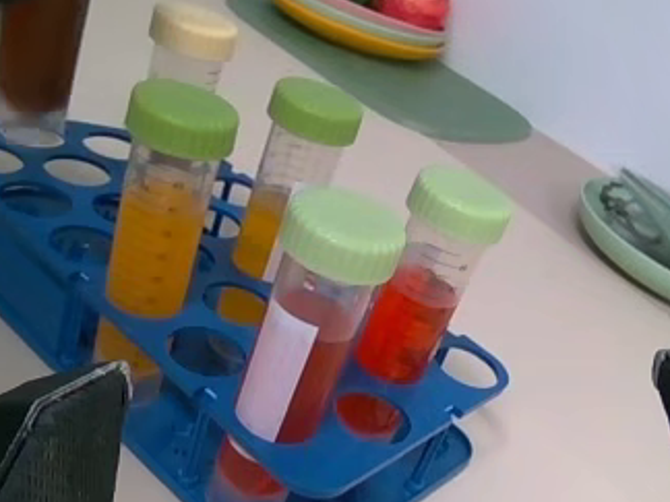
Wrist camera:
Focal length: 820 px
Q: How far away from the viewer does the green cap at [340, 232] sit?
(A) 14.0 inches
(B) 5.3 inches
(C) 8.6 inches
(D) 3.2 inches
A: (C)
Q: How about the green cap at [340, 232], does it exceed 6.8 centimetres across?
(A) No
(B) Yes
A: (A)
